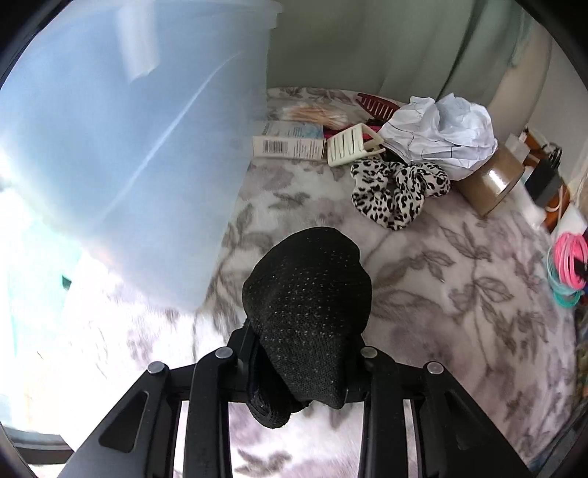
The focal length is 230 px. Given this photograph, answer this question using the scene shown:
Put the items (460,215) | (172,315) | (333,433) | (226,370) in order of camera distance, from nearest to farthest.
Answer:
1. (226,370)
2. (333,433)
3. (172,315)
4. (460,215)

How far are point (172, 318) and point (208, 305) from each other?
0.102ft

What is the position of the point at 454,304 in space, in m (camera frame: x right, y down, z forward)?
(0.133, 0.045, 0.146)

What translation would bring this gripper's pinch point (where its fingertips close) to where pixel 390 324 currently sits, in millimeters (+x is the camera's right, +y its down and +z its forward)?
(69, 17, 11)

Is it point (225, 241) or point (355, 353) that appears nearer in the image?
point (355, 353)

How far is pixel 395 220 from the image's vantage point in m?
0.176

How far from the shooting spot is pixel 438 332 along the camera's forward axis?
0.136 m

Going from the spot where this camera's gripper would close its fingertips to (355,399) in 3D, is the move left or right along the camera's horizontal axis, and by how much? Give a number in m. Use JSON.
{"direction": "right", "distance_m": 0.023}

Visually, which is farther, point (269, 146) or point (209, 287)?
point (269, 146)

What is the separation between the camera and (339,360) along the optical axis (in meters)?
0.071

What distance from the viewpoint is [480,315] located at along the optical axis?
5.48 inches

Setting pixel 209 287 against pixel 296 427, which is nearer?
pixel 296 427

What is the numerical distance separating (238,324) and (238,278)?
0.110ft

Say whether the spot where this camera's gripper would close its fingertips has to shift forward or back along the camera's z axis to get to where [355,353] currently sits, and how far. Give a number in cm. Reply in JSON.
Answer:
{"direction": "back", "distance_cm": 5.1}

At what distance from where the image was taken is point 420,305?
0.147m

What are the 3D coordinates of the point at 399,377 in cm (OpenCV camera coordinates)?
(3.6, 4.3, 6.2)

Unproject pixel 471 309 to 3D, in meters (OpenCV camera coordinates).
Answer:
(0.153, 0.051, 0.143)

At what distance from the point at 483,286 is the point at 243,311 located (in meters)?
0.211

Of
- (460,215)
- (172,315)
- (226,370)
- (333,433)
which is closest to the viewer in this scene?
(226,370)

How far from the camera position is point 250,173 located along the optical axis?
0.214m

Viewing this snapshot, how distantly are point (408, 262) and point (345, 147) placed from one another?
12.4 centimetres

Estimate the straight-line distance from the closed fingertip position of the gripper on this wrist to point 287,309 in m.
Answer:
0.051

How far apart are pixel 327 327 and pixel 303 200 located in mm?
142

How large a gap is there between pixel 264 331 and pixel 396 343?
10.3 cm

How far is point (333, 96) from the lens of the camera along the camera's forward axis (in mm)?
346

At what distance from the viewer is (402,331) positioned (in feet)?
0.454

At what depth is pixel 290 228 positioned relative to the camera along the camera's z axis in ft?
0.600
